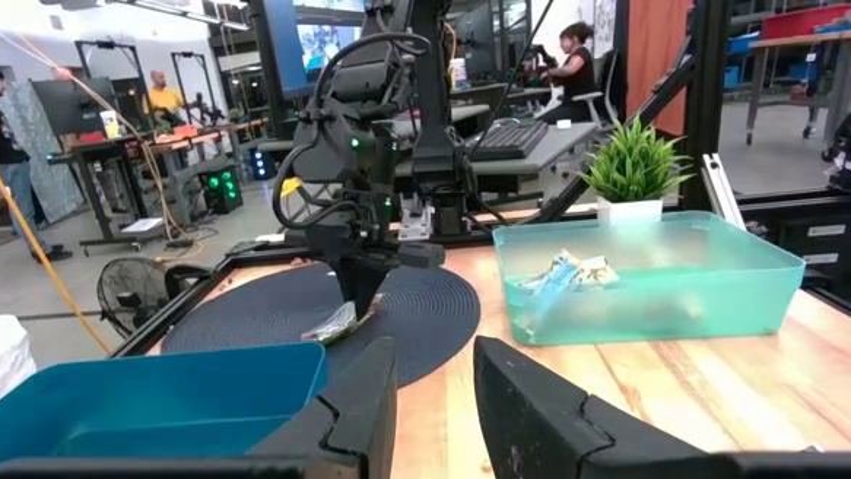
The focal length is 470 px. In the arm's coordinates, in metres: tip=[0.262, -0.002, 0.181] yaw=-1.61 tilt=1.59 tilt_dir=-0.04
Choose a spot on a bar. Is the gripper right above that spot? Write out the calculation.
Bar: at (340, 324)
Spot straight below the gripper: below the picture
Error right in the picture ≈ -0.086 m
Error up in the picture ≈ 0.373 m
Picture right, in the arm's axes = (cos(yaw), sin(yaw)) = (cos(-1.61), sin(-1.61)) = (-0.039, -0.999)
Picture up, in the arm's axes = (-sin(yaw), cos(yaw)) = (0.999, -0.039)
Move = error right × picture right + error up × picture up = -0.086 × (-0.039, -0.999) + 0.373 × (0.999, -0.039) = (0.376, 0.071) m
New position = tip + move = (0.262, -0.002) + (0.376, 0.071) = (0.638, 0.069) m
Distance to move = √(0.376² + 0.071²) = 0.383 m
Lined up (within 0.02 m)? 0.383 ≥ 0.02, so no
